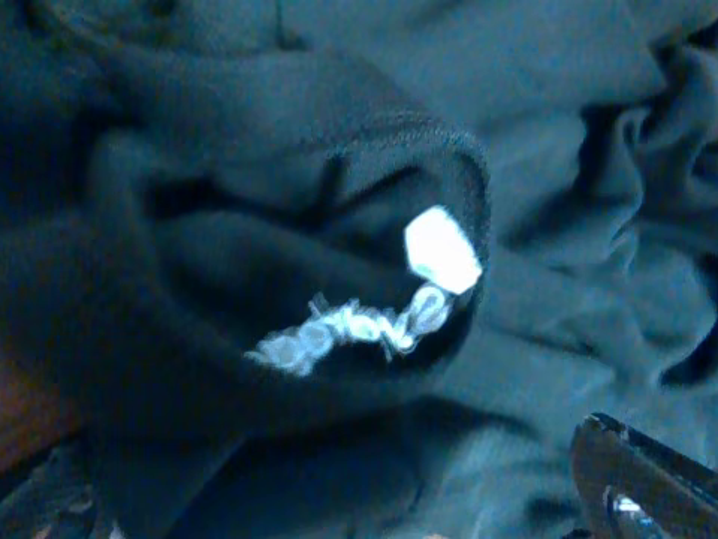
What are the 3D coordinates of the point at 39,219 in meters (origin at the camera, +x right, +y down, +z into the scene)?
(-0.064, -0.010, 0.095)

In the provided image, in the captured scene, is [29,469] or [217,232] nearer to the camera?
[29,469]

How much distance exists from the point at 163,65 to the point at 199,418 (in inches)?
3.03

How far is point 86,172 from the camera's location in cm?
9.9

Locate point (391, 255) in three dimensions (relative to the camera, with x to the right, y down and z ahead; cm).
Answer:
(0.8, -0.4, 12.6)

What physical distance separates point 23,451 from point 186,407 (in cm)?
3.1

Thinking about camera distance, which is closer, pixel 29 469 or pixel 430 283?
pixel 29 469

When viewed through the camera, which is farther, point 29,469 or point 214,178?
point 214,178

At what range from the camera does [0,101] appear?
0.094 m

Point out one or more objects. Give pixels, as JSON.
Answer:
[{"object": "black shirt", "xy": [587, 196]}]

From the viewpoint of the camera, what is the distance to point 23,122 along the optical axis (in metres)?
0.096

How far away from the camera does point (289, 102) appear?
0.111 m

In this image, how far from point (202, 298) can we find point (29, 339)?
3.4 centimetres

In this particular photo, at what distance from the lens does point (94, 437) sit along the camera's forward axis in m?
0.081

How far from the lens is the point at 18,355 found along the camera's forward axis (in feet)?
0.303

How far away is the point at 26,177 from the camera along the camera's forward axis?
9.5 cm

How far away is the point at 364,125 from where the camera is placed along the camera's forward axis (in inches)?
4.50
